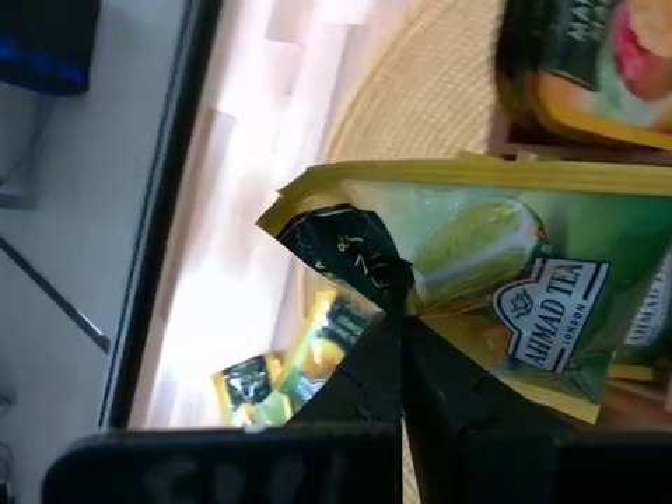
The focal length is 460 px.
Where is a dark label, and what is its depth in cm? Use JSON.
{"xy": [380, 286], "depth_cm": 10.5}
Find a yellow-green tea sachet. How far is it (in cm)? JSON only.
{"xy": [527, 266], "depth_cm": 9.3}
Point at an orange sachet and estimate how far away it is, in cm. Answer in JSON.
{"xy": [625, 70], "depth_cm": 12.6}
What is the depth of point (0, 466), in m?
2.737
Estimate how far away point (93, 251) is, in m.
2.170
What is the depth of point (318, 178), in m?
0.100
